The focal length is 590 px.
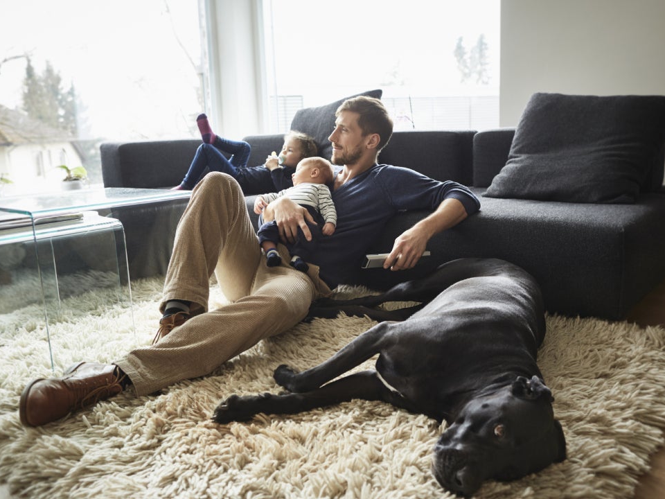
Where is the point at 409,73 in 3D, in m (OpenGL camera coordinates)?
(0.56, 1.28, -4.25)

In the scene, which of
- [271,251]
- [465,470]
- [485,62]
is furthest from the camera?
[485,62]

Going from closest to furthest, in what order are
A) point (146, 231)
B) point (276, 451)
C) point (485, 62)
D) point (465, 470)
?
1. point (465, 470)
2. point (276, 451)
3. point (146, 231)
4. point (485, 62)

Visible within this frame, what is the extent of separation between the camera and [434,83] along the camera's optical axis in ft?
13.5

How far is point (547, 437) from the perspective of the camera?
3.71 feet

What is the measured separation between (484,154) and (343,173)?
929mm

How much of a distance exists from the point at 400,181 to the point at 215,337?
958 millimetres

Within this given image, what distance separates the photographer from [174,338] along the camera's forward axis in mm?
1647

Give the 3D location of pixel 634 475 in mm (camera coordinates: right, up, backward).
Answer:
(645, -483, -1236)

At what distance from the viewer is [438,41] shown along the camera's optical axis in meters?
4.04

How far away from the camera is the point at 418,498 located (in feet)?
3.68

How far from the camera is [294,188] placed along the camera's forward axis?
89.0 inches

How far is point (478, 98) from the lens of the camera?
3.89 meters

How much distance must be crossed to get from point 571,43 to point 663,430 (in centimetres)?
257

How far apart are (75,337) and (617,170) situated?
7.03 feet

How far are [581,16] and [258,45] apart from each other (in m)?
2.70

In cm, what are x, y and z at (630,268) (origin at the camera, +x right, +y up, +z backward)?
(100, -6, -194)

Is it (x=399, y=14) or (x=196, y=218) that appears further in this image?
(x=399, y=14)

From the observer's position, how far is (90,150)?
14.2 feet

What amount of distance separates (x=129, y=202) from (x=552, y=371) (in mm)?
1543

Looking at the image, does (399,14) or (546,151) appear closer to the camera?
(546,151)

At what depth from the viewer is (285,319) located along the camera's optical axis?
5.96 ft

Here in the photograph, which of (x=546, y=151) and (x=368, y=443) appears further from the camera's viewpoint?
(x=546, y=151)
